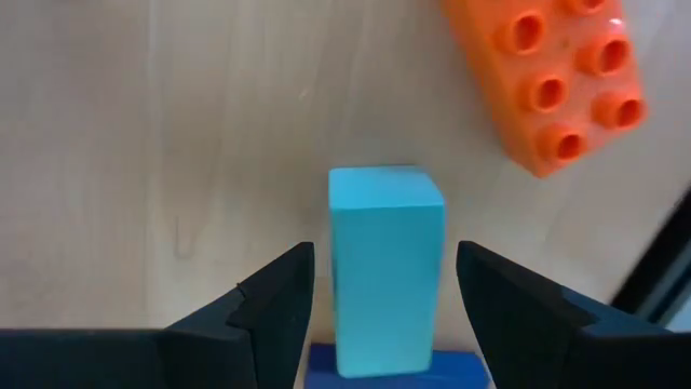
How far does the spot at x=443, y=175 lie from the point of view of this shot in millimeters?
About 127 mm from the camera.
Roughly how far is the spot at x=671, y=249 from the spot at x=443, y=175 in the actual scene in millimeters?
111 mm or so.
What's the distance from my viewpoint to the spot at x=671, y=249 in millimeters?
149 mm, roughly.
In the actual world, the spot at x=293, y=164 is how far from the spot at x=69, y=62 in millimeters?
68 mm or so.
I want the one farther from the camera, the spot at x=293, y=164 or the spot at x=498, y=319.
Looks like the spot at x=293, y=164.
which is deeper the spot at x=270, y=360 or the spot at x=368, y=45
That's the spot at x=368, y=45.
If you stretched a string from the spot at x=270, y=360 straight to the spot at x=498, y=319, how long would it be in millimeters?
Best guess: 48 mm.
